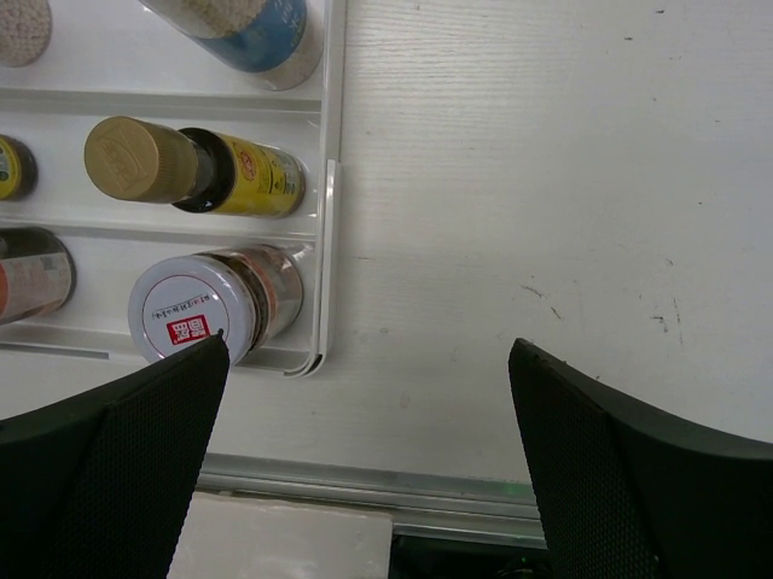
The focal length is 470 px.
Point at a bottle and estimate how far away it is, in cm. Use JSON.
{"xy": [197, 169], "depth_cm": 17.9}
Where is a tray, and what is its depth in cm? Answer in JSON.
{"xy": [114, 59], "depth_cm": 30.2}
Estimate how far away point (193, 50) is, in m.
0.297
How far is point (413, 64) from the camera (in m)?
0.292
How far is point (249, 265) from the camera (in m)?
0.252
